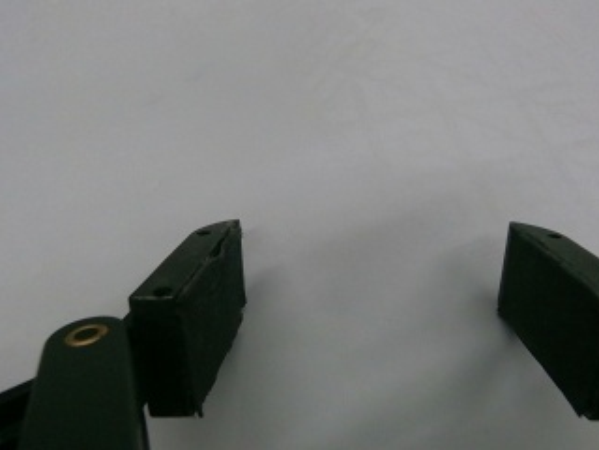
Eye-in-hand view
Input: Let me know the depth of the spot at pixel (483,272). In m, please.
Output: ~0.150 m
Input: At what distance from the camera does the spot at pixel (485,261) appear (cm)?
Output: ~15.3 cm
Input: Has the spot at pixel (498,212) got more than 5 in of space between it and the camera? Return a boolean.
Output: true
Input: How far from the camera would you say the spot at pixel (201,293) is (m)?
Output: ~0.081 m
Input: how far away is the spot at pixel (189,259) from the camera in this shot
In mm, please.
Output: ~85 mm
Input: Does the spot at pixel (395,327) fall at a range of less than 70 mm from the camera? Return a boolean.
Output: false
